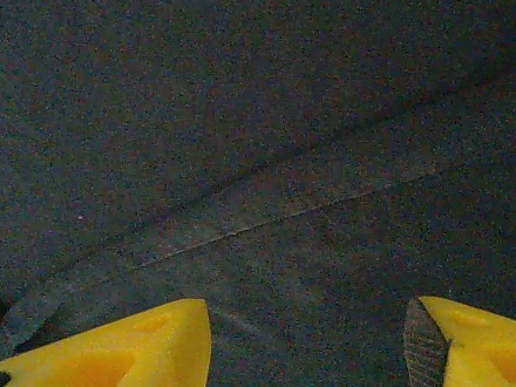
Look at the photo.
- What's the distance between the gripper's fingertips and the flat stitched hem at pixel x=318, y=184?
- 9.5 cm
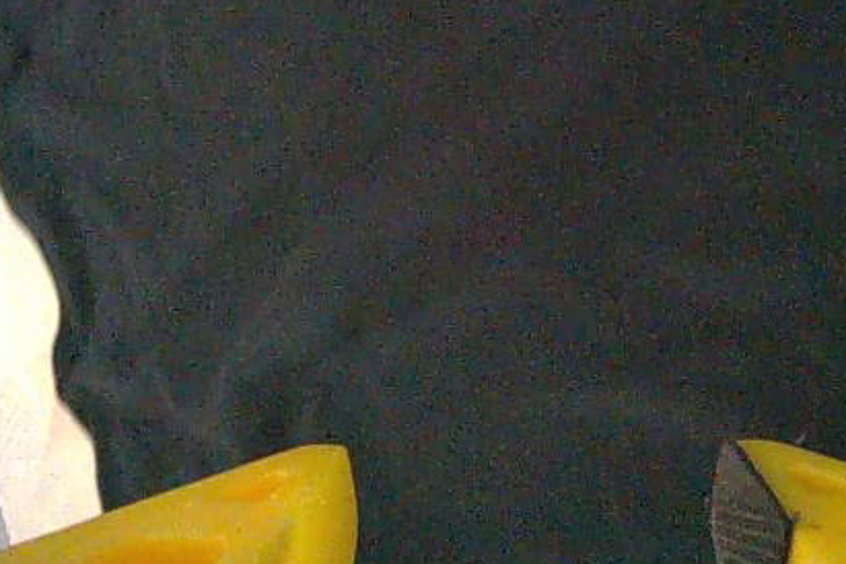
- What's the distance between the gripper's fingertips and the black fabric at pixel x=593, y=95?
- 18.3 cm
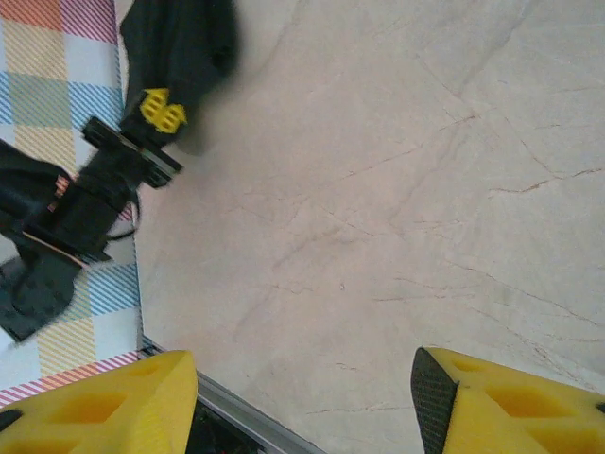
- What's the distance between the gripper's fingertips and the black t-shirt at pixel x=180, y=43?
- 40.3 cm
